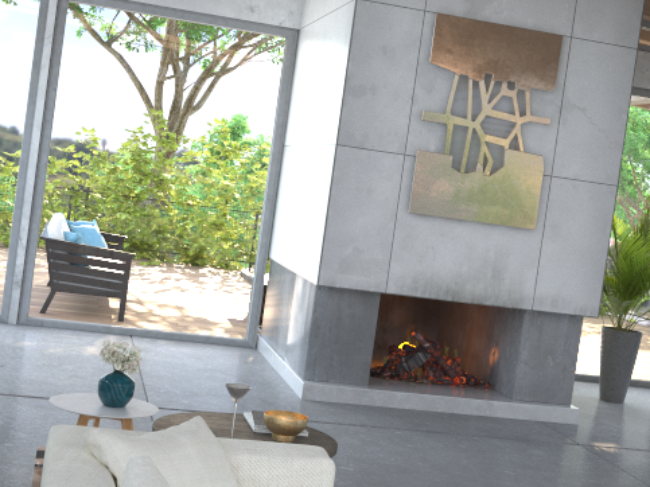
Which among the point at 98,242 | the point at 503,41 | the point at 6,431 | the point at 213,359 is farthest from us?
the point at 98,242

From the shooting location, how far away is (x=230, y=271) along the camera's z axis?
9990mm

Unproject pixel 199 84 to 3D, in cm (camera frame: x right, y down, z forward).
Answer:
(-102, -131, 982)

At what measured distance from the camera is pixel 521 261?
8.21 metres

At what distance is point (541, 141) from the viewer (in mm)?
8179

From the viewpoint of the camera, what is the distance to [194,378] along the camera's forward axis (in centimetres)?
823

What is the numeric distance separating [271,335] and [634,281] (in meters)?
2.96

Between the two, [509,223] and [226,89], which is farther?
[226,89]

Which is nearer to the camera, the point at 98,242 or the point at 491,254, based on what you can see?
the point at 491,254

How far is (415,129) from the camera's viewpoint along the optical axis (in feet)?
26.2

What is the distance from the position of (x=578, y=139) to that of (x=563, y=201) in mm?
442

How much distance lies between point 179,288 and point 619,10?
4.18 m

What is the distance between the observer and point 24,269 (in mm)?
9629

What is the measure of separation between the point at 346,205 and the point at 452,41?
131cm

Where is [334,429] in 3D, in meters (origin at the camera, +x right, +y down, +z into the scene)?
(0.06, 1.11, 7.13)

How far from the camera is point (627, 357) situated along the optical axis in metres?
9.55

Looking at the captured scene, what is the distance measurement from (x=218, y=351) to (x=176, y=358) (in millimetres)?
648

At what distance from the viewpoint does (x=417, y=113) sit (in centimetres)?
799

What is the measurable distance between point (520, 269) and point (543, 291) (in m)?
0.23

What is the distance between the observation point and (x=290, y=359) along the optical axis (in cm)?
866

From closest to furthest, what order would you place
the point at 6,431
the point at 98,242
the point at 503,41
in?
the point at 6,431 → the point at 503,41 → the point at 98,242

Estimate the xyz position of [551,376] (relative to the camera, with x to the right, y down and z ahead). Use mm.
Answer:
(1615, 946, 8459)
